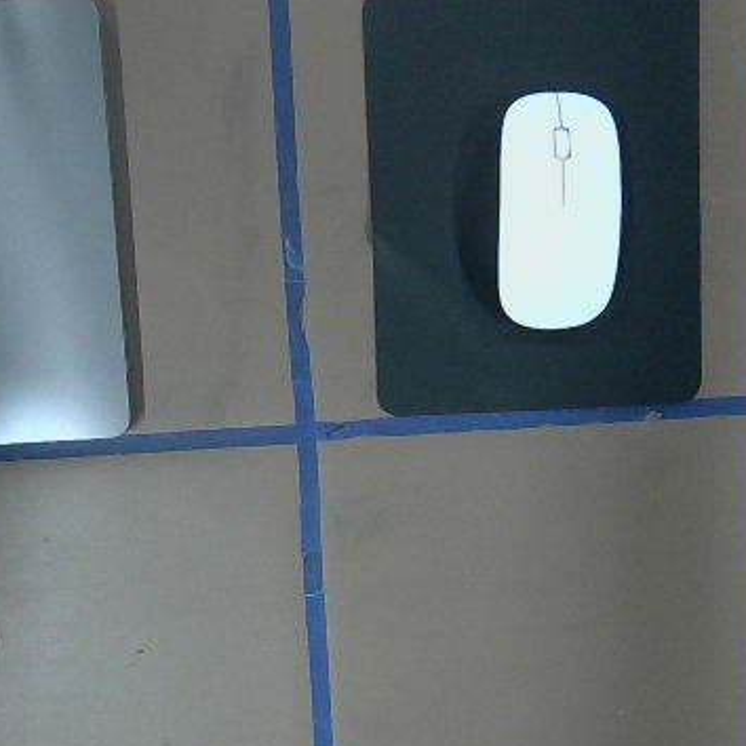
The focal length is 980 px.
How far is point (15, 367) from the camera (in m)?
0.49
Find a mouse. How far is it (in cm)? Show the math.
Position in the image: (561, 138)
Edges: (559, 91), (559, 329)
Span in pixels = 329 - 91 = 238 px
True span ≈ 11.3 cm
Depth = focal length · true span / span in pixels = 980 · 11.3 / 238 = 46.5 cm
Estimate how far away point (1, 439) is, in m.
0.50
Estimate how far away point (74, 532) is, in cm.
51.1
